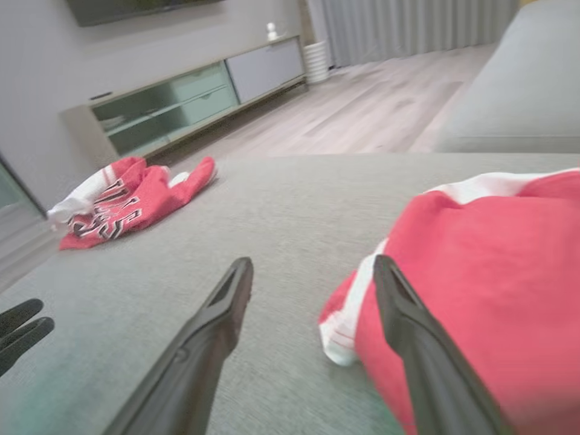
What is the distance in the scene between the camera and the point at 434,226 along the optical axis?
0.565 feet

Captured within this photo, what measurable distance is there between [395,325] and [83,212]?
47.2 cm

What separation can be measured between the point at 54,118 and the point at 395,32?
3.225 metres

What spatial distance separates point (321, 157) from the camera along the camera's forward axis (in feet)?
1.456

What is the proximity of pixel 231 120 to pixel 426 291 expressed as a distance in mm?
2879

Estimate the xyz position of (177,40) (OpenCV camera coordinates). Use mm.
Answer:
(-818, -1293, 2309)

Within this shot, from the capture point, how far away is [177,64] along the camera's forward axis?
232.6 cm

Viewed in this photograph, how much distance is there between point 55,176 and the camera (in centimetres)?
186.7

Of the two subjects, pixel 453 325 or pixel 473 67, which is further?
pixel 473 67

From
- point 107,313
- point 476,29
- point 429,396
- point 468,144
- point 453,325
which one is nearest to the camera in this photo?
point 429,396

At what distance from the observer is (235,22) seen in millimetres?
2673

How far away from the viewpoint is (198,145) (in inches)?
92.50

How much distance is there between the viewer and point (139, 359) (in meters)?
0.217

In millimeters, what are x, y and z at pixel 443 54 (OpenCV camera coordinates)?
(1459, -1545, 2828)

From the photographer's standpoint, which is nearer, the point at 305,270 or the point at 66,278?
the point at 305,270

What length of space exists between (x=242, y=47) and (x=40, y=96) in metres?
1.619

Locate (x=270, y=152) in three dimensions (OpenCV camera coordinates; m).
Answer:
(-0.109, -0.368, 1.745)

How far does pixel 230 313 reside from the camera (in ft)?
0.269

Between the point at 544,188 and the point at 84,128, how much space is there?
2.141 m

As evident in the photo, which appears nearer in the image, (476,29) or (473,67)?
(473,67)

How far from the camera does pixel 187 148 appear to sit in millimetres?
2337

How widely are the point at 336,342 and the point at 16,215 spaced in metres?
2.792

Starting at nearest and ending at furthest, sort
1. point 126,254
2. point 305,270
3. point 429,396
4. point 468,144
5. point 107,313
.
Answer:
1. point 429,396
2. point 305,270
3. point 107,313
4. point 126,254
5. point 468,144
